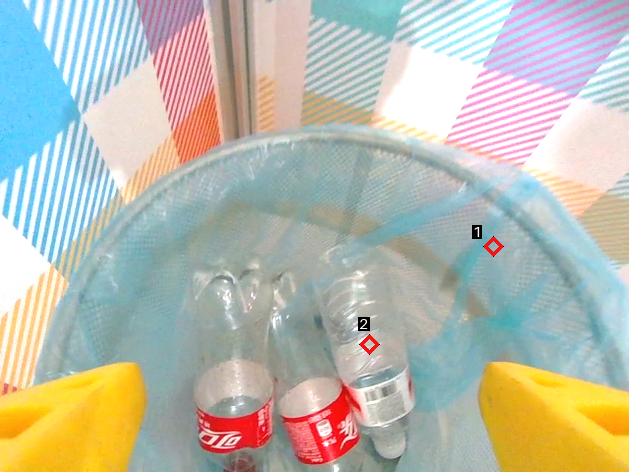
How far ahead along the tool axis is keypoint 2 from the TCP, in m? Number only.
0.182
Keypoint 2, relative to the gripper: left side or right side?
right
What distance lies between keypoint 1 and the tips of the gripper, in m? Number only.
0.186
